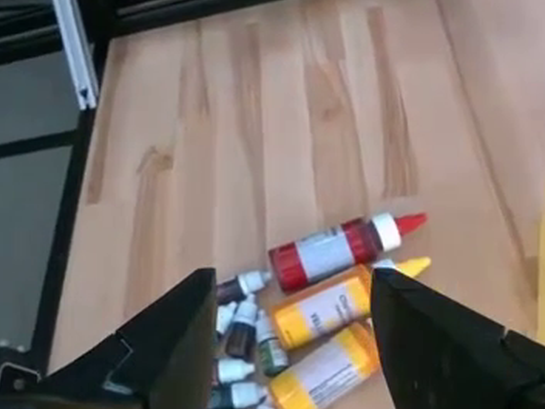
[request] Work out whether the spot at (392, 22) or the red bottle at (331, 255) is the more distant one.
(A) the spot at (392, 22) (B) the red bottle at (331, 255)
[reply] A
[request] How much farther into the scene does the spot at (341, 107) lie than the spot at (494, 190)?
(A) 8 centimetres (B) 4 centimetres
[reply] A
[request] How far is the spot at (111, 343) from where the picture was taken?
(A) 4 centimetres (B) 12 centimetres (C) 3 centimetres (D) 7 centimetres
[reply] D
[request] I want to know how far the spot at (98, 110) is from the camera.
(A) 98 centimetres (B) 55 centimetres
[reply] B
[request] Is the spot at (179, 235) less than 60 centimetres away from where the picture was taken?
(A) No (B) Yes
[reply] B
[request] Between the red bottle at (331, 255) and the spot at (111, 343), what's the distance?
(A) 20 centimetres (B) 30 centimetres (C) 71 centimetres (D) 46 centimetres
[reply] B
[request] how far apart the spot at (494, 190) and the spot at (98, 110)
(A) 86 centimetres (B) 41 centimetres
[reply] B
